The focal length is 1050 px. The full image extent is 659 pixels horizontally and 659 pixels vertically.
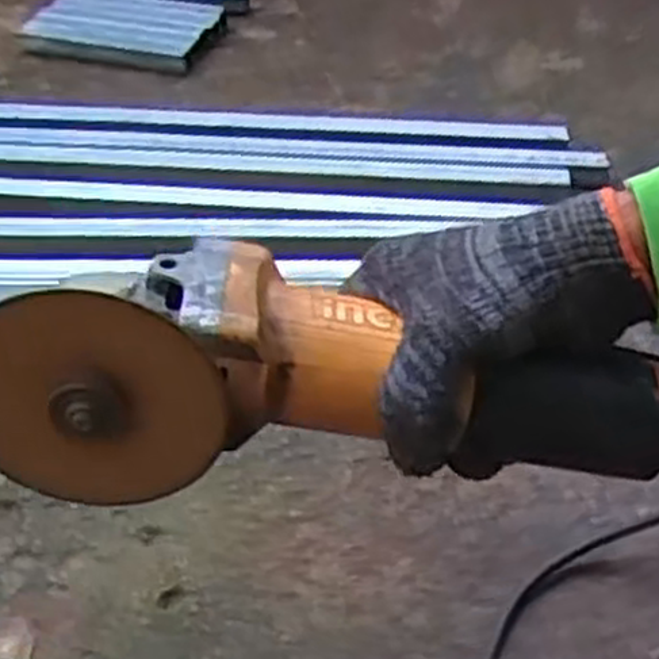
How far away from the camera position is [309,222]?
74.0cm

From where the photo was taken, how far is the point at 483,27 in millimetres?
1004

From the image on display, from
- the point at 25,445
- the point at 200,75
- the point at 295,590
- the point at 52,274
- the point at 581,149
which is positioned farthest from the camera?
the point at 200,75

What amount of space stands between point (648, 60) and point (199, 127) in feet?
1.479

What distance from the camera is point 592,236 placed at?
0.395m

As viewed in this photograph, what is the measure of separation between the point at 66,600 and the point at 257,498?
11.6 centimetres

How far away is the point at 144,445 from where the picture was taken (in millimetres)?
398

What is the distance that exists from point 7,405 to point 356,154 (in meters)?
0.487

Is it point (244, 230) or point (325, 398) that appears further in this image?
point (244, 230)

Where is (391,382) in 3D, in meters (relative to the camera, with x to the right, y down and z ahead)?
(0.024, 0.020, 0.399)

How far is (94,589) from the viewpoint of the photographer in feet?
1.789

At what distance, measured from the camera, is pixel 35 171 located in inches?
31.36

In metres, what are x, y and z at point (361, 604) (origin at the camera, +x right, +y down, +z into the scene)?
(0.017, 0.142, 0.539)

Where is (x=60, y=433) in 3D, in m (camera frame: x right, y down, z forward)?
(-0.100, 0.039, 0.392)

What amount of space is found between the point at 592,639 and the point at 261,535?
182mm

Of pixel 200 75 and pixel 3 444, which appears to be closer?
pixel 3 444

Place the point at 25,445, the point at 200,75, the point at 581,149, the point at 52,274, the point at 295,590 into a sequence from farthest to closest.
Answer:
the point at 200,75 → the point at 581,149 → the point at 52,274 → the point at 295,590 → the point at 25,445

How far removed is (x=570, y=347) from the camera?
420 millimetres

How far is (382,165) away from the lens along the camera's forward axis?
814 millimetres

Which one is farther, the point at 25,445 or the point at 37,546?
the point at 37,546

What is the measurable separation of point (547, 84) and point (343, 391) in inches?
24.08

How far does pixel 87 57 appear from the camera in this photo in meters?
0.946
